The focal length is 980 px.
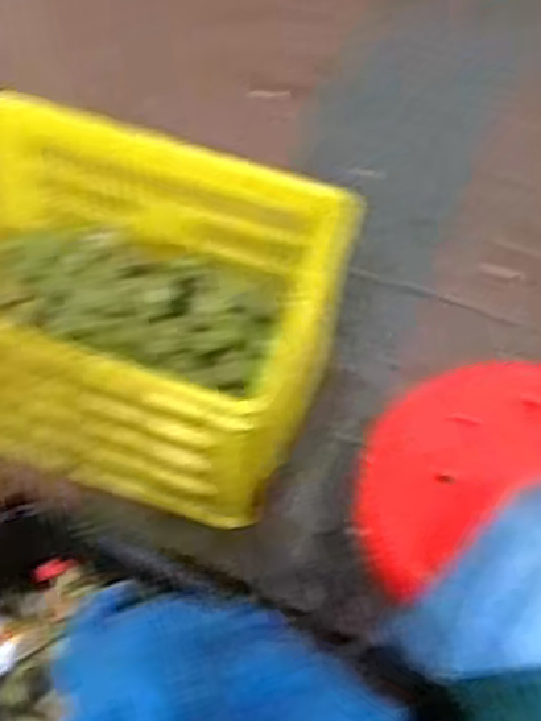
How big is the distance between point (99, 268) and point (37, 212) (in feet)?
0.372

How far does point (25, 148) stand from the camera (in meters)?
1.328

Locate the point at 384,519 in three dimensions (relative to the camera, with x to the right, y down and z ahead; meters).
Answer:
(0.094, 0.132, 0.808)

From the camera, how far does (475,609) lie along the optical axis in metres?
0.562

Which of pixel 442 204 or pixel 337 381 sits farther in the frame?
pixel 442 204

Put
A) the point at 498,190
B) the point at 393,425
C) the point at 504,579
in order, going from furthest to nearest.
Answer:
the point at 498,190, the point at 393,425, the point at 504,579

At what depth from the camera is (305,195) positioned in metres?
1.214

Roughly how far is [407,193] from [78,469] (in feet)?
3.230

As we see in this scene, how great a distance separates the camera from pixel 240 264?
129.8 centimetres

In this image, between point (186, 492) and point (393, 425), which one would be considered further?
point (186, 492)

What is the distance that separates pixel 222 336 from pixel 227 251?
0.125 meters

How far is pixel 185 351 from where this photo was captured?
1276mm

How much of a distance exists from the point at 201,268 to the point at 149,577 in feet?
1.705

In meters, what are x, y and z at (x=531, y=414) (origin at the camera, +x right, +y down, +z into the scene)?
(0.224, 0.047, 0.852)

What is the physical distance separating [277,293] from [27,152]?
38.9 centimetres

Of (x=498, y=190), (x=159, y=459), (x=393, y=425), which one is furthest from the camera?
(x=498, y=190)

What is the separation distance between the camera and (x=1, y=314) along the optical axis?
1396 millimetres

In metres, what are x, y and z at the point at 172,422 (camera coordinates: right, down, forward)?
(-0.112, 0.070, 1.111)

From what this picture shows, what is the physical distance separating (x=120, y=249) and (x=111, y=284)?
50 mm

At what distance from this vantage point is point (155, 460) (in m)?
1.200

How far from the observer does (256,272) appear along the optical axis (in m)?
1.293

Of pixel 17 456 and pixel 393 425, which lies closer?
pixel 393 425

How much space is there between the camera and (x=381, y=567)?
0.799 meters
